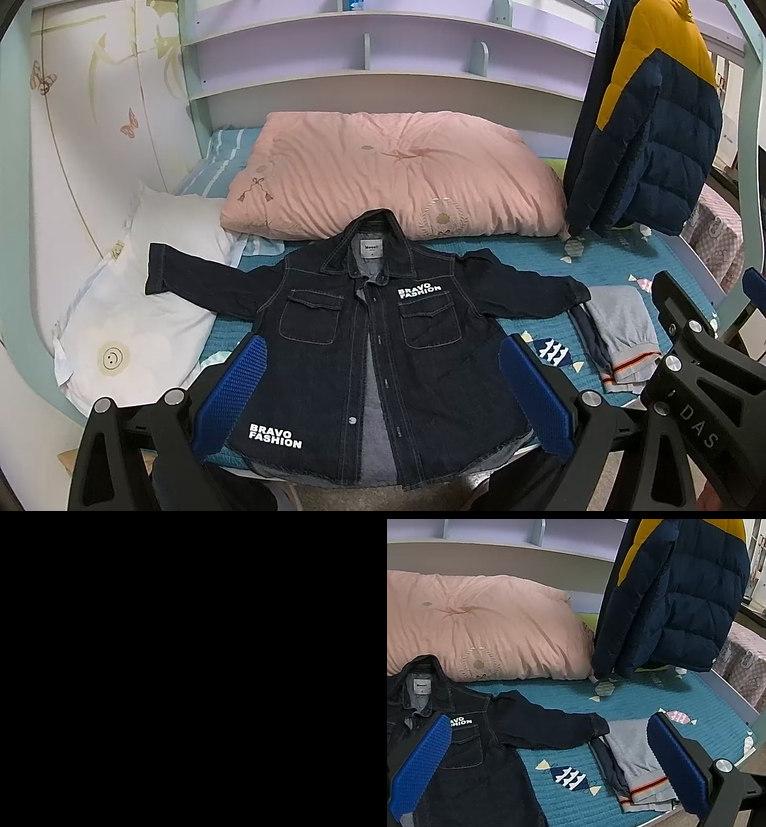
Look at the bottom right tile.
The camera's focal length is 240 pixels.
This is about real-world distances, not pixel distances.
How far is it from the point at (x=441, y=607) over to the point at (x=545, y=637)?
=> Roughly 383 millimetres
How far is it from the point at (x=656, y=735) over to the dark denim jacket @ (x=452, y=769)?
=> Roughly 555 millimetres
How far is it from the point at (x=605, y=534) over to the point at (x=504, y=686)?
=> Roughly 1033 millimetres
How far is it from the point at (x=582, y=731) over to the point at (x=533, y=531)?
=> Roughly 976 millimetres
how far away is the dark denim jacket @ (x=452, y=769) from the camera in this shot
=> Roughly 503 millimetres
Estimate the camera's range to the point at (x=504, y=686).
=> Roughly 801 millimetres
